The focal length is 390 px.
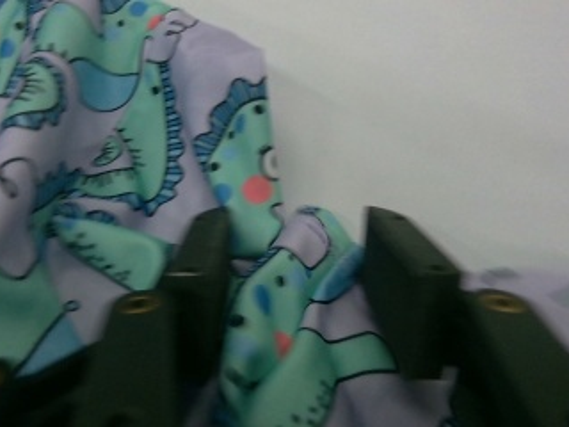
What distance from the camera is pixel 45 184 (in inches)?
3.68

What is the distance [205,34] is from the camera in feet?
0.35

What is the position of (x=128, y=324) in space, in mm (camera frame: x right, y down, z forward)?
(-24, 17, 59)

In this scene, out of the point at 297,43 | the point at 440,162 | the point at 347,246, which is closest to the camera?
the point at 347,246

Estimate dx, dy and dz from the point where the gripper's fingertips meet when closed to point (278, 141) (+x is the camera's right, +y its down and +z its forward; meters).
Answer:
(-0.005, -0.031, 0.019)

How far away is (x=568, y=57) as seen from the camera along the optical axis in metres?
0.15

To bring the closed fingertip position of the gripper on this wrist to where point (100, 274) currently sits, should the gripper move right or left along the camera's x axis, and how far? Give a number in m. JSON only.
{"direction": "left", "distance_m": 0.046}

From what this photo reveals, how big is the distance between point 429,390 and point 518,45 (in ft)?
0.47

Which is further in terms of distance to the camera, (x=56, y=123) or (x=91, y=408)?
(x=56, y=123)

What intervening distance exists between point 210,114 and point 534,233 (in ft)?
0.33

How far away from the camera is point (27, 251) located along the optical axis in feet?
0.29

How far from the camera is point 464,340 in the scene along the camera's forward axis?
0.07m

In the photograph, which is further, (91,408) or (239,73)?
(239,73)

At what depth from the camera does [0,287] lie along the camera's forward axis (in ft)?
0.27

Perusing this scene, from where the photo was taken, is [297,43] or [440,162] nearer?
[440,162]

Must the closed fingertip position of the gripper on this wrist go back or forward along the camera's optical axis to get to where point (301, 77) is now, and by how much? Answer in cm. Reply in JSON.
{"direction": "forward", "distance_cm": 3.3}

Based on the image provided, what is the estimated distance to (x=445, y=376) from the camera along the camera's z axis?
7.4 centimetres

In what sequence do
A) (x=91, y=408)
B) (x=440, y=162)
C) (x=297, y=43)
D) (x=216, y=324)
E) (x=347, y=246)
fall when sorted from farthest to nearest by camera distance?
(x=297, y=43) → (x=440, y=162) → (x=347, y=246) → (x=216, y=324) → (x=91, y=408)

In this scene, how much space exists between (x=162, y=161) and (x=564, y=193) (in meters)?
0.12

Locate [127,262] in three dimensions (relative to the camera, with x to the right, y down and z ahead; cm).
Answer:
(-3.7, 1.1, 8.9)

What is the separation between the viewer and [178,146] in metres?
0.10

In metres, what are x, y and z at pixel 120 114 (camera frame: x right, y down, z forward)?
(-0.049, -0.029, 0.112)

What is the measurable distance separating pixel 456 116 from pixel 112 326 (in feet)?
0.42

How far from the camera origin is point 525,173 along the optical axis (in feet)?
0.42

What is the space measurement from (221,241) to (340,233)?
3.0cm

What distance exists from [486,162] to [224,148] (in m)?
0.09

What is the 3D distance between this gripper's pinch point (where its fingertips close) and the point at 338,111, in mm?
52
